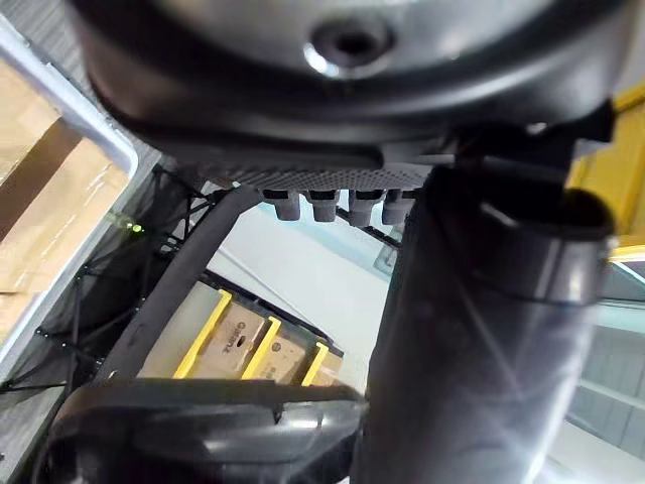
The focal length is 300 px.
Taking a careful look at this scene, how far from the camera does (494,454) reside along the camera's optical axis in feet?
0.180

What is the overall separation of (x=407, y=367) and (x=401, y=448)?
0.018 metres

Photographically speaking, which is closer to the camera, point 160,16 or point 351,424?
point 160,16

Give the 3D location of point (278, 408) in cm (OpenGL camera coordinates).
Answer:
(-1.3, -3.3, -6.7)

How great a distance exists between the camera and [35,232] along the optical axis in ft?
1.389

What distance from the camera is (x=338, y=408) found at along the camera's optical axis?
0.072 m

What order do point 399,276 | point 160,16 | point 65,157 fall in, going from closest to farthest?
point 160,16 < point 399,276 < point 65,157

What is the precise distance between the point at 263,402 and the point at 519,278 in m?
0.056

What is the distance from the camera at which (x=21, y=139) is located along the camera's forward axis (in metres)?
0.341

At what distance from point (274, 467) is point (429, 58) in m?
0.082

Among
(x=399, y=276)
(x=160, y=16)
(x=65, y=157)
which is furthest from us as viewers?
(x=65, y=157)

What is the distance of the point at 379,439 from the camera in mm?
67

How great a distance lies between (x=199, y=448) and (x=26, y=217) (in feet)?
1.704

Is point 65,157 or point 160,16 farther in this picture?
point 65,157

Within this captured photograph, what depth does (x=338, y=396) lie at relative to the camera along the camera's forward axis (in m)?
0.074

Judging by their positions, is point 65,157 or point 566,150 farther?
point 65,157

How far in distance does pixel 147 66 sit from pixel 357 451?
0.294 ft

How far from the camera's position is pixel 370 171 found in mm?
63

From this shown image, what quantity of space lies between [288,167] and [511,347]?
0.170ft

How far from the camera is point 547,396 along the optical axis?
0.051m

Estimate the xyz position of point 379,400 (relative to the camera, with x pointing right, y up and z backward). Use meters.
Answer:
(0.009, -0.031, -0.066)

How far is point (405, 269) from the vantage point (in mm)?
60

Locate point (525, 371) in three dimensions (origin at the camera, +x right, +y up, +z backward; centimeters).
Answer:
(3.1, -1.8, -4.9)
